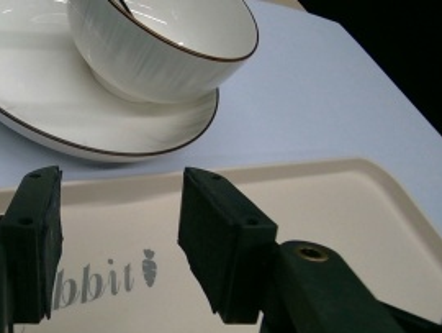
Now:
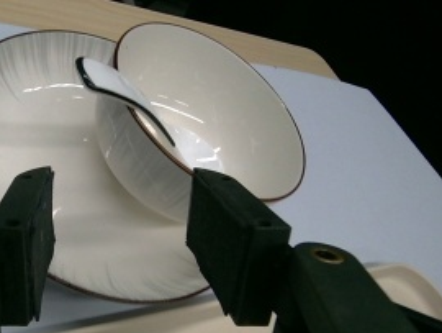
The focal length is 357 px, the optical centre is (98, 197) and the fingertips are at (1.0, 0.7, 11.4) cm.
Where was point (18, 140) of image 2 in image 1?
[0, 42]
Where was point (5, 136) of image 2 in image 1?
out of view
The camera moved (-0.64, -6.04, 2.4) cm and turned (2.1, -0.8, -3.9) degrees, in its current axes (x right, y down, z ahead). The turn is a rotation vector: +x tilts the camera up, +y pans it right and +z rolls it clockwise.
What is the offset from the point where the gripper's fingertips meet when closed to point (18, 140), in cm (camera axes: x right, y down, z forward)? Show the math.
In image 1: (0, 42)
Lens distortion: small
Corrected for the turn = (0, 42) rotated by (-2.1, 0.8, 3.9) degrees = (17, 52)
Parallax in y = 52 - 140 = -88 px
Pixels from centre = 52 - 197 = -145 px
Depth = (focal length * move down - pixels from centre * move ahead) / parallax = (357 * (-6.04) - (-145) * 2.4) / (-88) = (-2156.28 - (-348)) / (-88) = -1808.28 / (-88) = 20.5 cm
Right of the camera = (x - centre x) * depth / focal length = (18 - 98) * 20.5 / 357 = -4.6 cm
Down from the camera = (y - centre y) * depth / focal length = (140 - 197) * 20.5 / 357 = -3.3 cm
Offset = (right, down, depth) - fingertips = (-4.6, -3.3, 20.5) - (1.0, 0.7, 11.4) = (-5.6, -4.0, 9.1) cm
Would closing now pinch that exact spot? no
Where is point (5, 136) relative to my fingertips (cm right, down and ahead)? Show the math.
In image 1: out of view, so can't triangulate
Estimated depth ~ 20.1 cm
Right of the camera = (x - centre x) * depth / focal length = (5 - 98) * 20.1 / 357 = -5.2 cm
Down from the camera = (y - centre y) * depth / focal length = (136 - 197) * 20.1 / 357 = -3.4 cm
Offset = (right, down, depth) - fingertips = (-5.2, -3.4, 20.1) - (1.0, 0.7, 11.4) = (-6.2, -4.1, 8.7) cm
Would closing now pinch that exact spot? no
